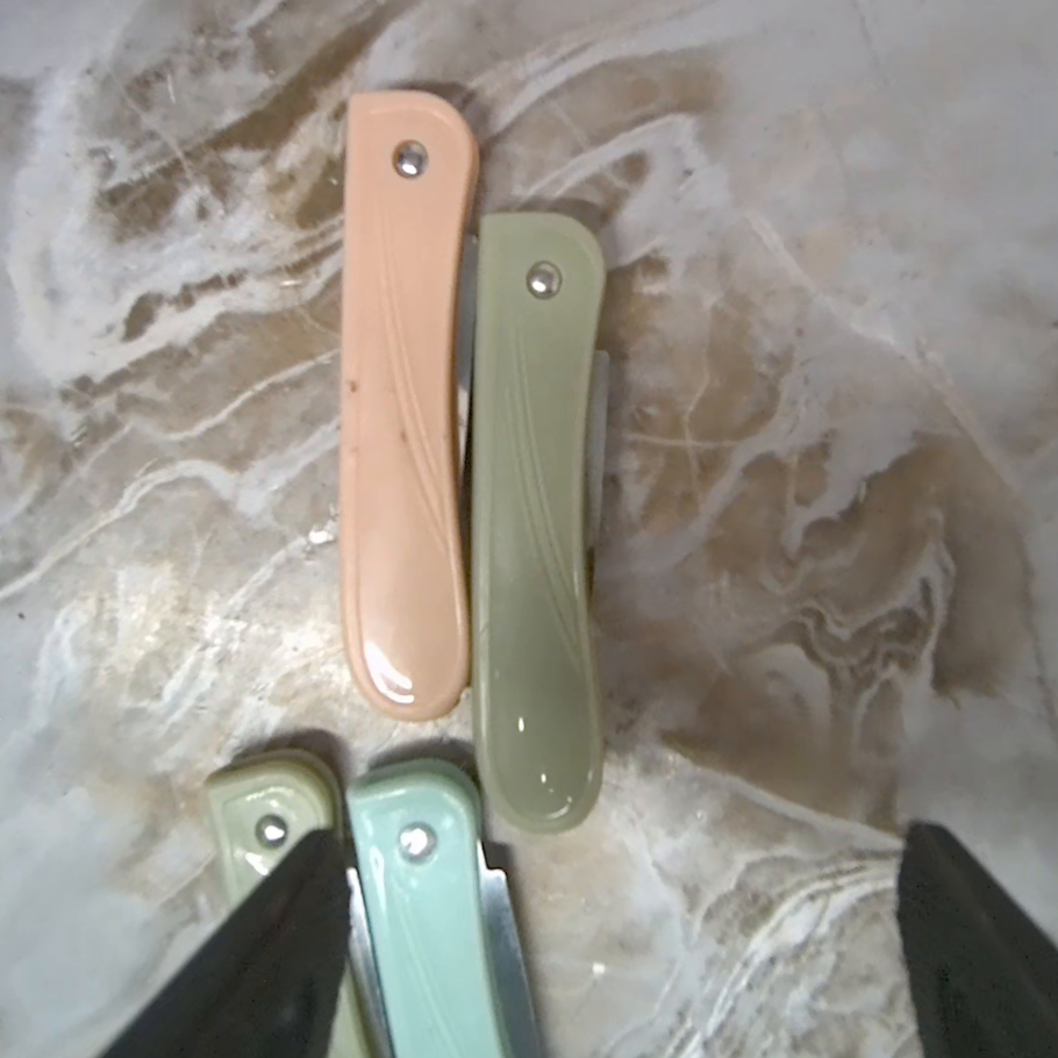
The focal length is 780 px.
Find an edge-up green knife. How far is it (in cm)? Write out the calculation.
Pixel: (540, 280)
Edge pixels: (471, 522), (595, 523)
Span in pixels = √((595 - 471)² + (523 - 522)²) = 124 px
Actual span ≈ 2.1 cm
Depth = focal length · actual span / span in pixels = 780 · 2.1 / 124 = 13.2 cm
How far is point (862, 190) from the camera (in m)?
0.136
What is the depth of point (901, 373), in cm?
13.8
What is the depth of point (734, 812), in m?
0.144
